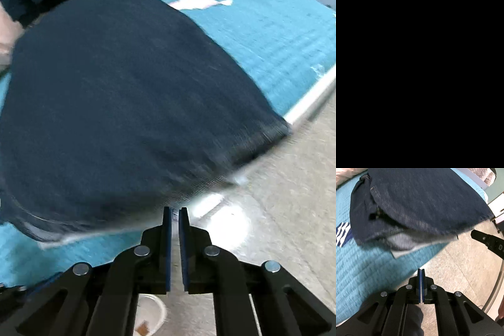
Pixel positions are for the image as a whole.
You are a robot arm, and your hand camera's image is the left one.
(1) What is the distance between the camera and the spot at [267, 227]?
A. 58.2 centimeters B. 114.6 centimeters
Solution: A.
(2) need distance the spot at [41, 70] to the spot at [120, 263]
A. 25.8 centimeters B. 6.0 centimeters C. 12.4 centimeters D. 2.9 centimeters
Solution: A.
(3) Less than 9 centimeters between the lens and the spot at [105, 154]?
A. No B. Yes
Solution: A.
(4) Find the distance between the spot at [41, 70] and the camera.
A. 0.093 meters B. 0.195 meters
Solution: B.
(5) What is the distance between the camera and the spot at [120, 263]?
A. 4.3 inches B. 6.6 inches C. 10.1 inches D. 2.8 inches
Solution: D.
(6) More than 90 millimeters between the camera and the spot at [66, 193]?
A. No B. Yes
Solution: B.
